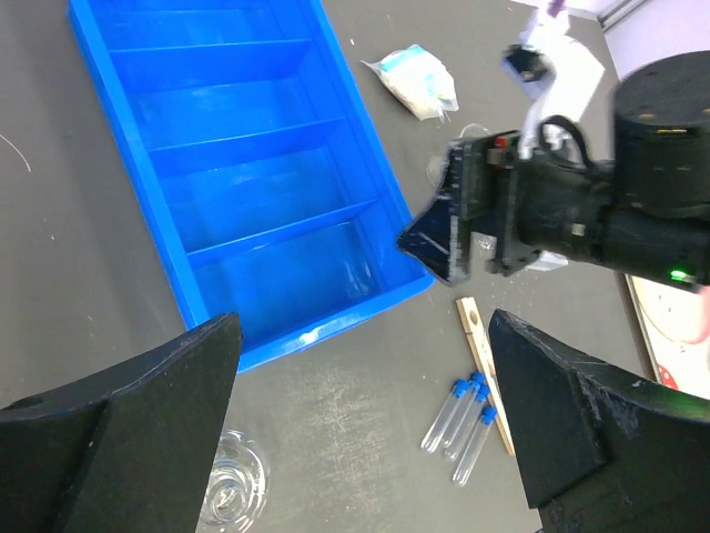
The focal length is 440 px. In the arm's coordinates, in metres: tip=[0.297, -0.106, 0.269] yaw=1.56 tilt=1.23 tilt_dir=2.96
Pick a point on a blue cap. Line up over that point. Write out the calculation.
Blue cap: at (489, 413)
Where the gripper would land: (255, 366)
Offset right in the picture: about 0.270 m
Offset up in the picture: about -0.031 m
Picture right, in the arm's axes = (cos(yaw), sin(yaw)) = (cos(1.56), sin(1.56)) = (0.011, 1.000)
Picture up, in the arm's axes = (-sin(yaw), cos(yaw)) = (-1.000, 0.011)
Move = offset right * picture right + offset up * picture up = 0.270 * (0.011, 1.000) + (-0.031) * (-1.000, 0.011) = (0.034, 0.270) m
Goal = tip + move = (0.297, -0.106) + (0.034, 0.270) = (0.331, 0.164) m
Distance to move = sqrt(0.034^2 + 0.270^2) = 0.272 m
Lined up before the move (within 0.02 m)? 0.272 >= 0.02, so no
